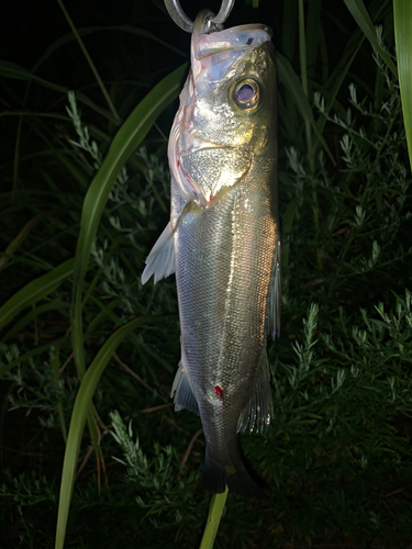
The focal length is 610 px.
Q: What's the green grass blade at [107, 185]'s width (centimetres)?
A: 1.8 centimetres.
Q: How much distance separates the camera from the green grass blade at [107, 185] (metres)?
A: 0.617 metres.
